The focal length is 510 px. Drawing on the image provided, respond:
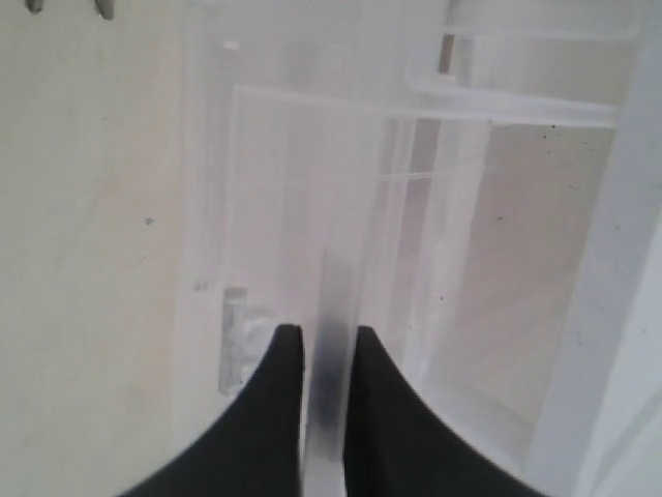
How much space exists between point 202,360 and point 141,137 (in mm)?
155

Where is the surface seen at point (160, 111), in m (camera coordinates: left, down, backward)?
(0.092, -0.064, -0.281)

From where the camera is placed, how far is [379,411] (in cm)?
8.1

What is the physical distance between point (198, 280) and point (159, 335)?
43 millimetres

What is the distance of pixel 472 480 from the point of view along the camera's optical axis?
63 millimetres

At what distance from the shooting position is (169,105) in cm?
28.3

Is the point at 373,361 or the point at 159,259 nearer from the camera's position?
the point at 373,361

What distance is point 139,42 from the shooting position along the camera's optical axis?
0.858ft

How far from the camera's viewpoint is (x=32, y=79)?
0.768 ft

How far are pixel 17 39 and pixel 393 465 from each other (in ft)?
0.80

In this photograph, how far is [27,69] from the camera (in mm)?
232

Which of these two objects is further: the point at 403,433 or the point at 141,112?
the point at 141,112

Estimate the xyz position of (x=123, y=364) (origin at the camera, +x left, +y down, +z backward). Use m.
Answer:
(0.127, 0.084, -0.316)

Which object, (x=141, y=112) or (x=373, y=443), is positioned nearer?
(x=373, y=443)

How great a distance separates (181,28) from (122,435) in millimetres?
253

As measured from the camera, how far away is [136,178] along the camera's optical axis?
0.931 feet

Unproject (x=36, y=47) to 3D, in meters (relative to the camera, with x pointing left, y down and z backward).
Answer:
(0.132, -0.081, -0.231)

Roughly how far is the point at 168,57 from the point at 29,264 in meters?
0.13

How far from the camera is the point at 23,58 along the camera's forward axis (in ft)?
0.75

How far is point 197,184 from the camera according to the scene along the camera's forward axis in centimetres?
31.0

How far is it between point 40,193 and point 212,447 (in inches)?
8.94
